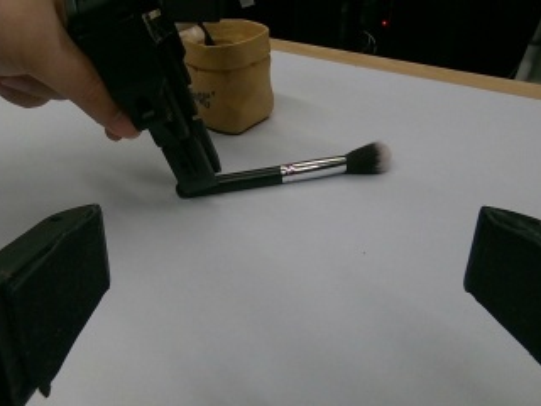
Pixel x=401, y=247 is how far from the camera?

The depth is 8.3 in.

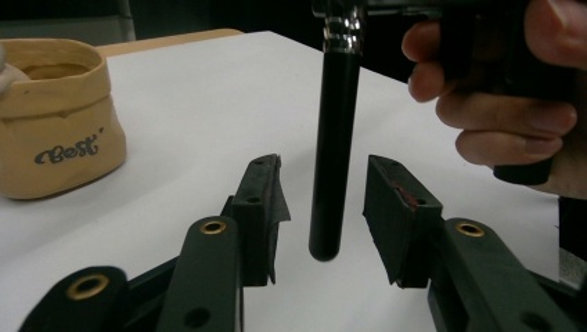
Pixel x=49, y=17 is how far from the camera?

The depth is 51.6 in.

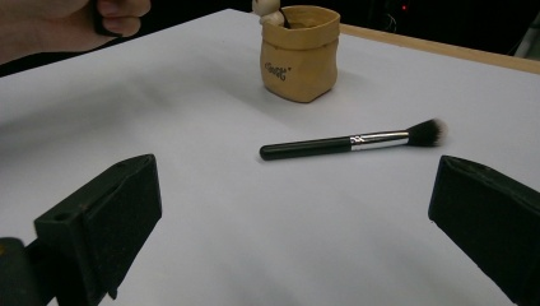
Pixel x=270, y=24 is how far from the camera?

The depth is 10.3 in.

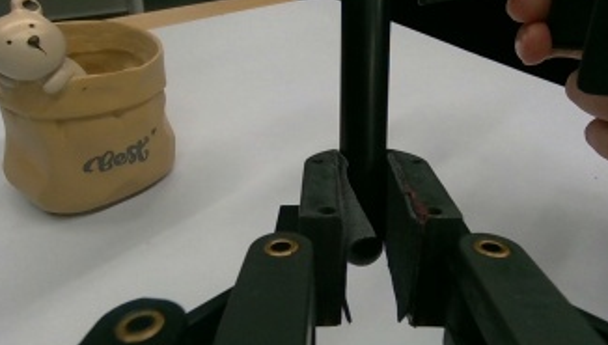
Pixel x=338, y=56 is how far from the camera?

The depth is 16.7 in.

